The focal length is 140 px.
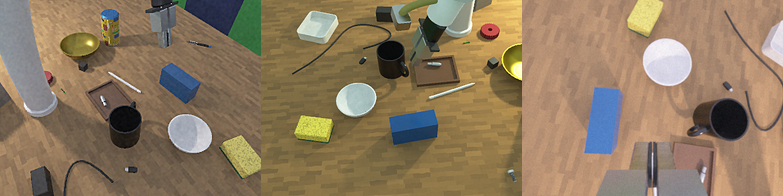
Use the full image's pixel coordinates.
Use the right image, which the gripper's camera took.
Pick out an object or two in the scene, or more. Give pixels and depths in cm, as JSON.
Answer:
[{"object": "sponge", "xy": [645, 15], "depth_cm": 32.2}, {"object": "mug", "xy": [722, 119], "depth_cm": 34.0}, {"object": "plug", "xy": [702, 173], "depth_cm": 30.8}, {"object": "bowl", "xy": [667, 62], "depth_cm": 34.5}, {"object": "tray", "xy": [697, 160], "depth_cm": 32.3}, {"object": "block", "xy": [604, 121], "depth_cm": 25.4}]

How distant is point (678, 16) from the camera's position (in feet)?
1.210

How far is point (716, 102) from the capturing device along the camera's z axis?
0.865ft

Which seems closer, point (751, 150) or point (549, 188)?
point (549, 188)

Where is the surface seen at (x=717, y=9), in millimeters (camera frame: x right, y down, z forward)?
(185, -251, 384)

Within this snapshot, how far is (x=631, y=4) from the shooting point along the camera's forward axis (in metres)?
0.360

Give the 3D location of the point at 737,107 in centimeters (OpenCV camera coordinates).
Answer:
(17.3, 2.0, 28.4)

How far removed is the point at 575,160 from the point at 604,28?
1.009 ft

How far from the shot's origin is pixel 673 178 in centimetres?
8.0

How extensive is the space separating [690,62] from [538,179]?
1.288 feet

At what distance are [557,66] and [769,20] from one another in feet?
1.928

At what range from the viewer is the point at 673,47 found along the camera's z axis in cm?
33.1

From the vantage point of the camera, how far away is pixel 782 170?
1.125 feet

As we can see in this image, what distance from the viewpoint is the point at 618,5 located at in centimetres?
35.6

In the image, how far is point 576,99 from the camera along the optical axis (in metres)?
0.317

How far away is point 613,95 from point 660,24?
232mm

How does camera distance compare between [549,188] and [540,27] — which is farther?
[540,27]
